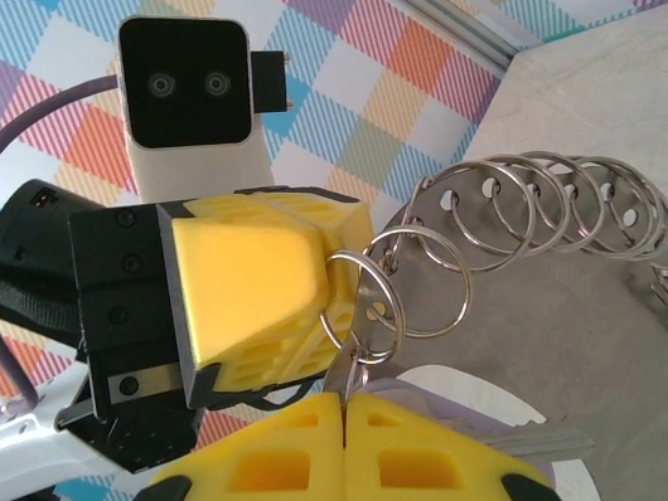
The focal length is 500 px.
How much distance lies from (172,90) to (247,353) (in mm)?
99

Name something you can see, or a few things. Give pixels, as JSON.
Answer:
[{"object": "key", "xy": [493, 422]}, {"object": "keyring", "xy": [569, 203]}]

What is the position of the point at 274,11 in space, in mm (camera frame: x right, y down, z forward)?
(-88, -351, 715)

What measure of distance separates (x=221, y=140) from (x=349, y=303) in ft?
0.322

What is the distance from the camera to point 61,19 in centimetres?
65.1

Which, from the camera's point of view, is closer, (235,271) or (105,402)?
(235,271)

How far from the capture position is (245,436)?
0.075 m

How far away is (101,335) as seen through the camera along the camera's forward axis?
0.152 meters

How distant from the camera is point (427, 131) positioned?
0.807 m

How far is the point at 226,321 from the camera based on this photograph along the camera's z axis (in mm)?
104

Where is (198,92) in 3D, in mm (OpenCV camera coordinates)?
(-45, -53, 164)

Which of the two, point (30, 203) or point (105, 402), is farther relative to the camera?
point (30, 203)

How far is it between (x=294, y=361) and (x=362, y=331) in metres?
0.017

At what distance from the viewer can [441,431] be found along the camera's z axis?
0.246 feet

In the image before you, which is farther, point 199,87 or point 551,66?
point 551,66

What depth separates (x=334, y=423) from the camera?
0.079 m

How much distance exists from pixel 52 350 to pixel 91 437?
0.532 metres

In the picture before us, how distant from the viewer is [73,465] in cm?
28.4
